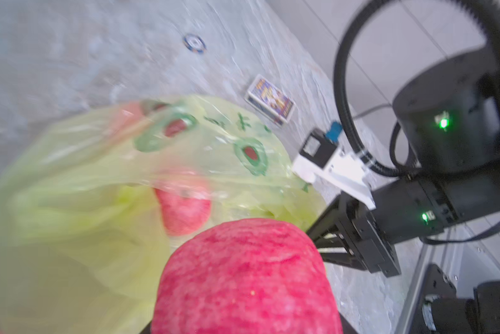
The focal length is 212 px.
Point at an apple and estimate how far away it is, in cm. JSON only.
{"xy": [245, 299], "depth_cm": 6.4}
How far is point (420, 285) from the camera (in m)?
0.385
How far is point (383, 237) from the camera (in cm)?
21.6
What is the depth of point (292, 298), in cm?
6.6
